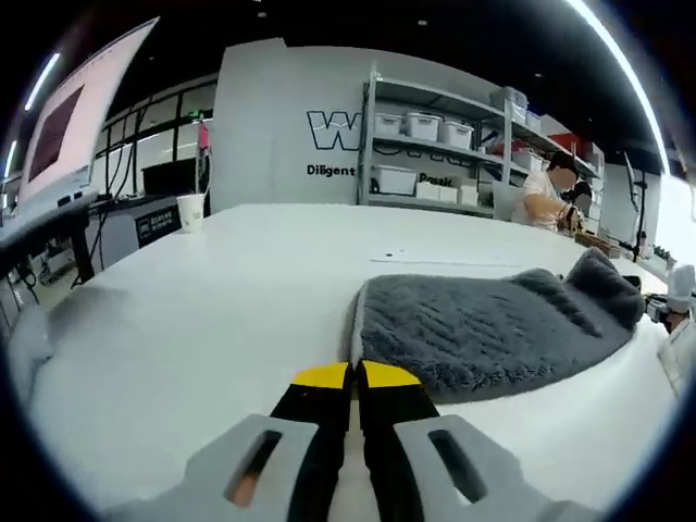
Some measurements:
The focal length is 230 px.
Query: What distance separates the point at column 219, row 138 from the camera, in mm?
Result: 2016 mm
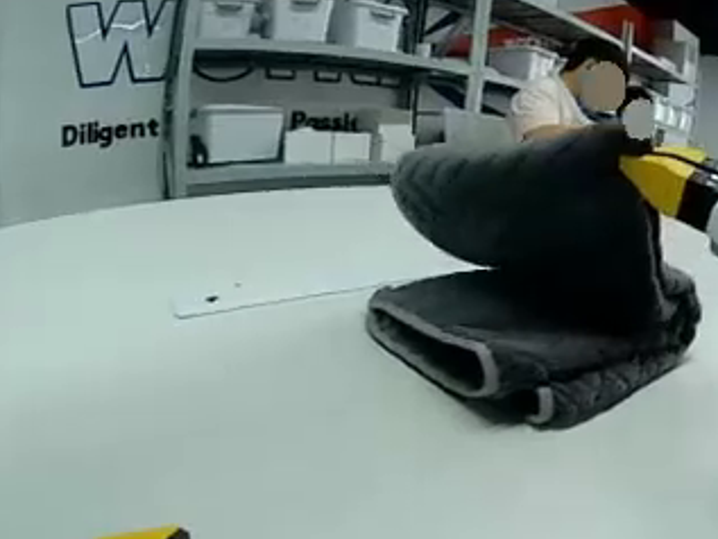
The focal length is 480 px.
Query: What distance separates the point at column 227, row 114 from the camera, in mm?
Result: 2109 mm
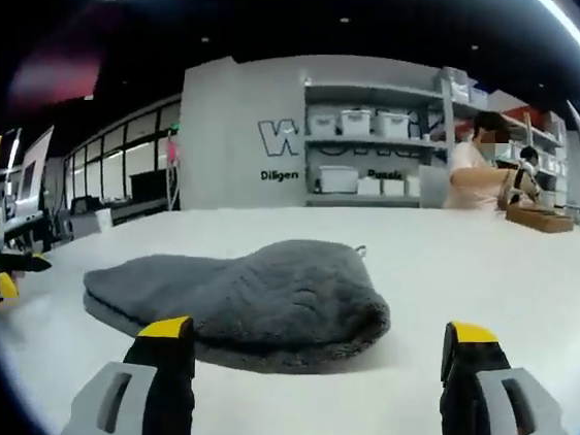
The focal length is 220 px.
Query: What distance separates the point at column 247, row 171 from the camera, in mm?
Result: 2702 mm
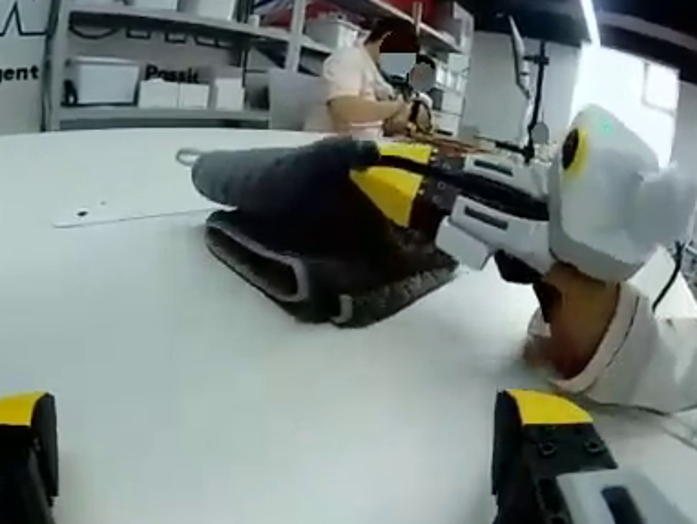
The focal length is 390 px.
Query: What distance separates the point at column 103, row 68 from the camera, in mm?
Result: 1608 mm
